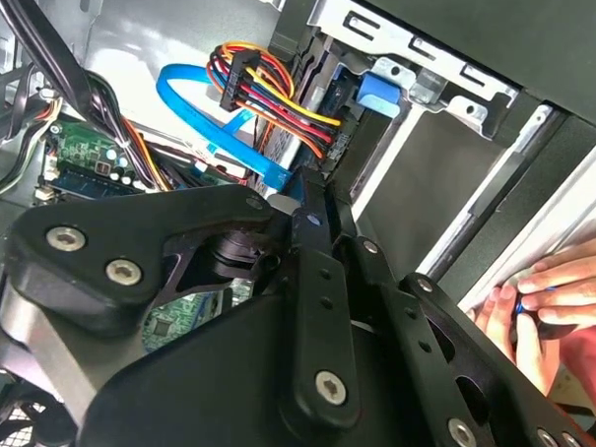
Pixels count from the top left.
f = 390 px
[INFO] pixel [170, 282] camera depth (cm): 9.5
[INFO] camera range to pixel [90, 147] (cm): 29.6
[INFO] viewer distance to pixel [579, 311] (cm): 37.0
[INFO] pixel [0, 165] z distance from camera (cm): 30.4
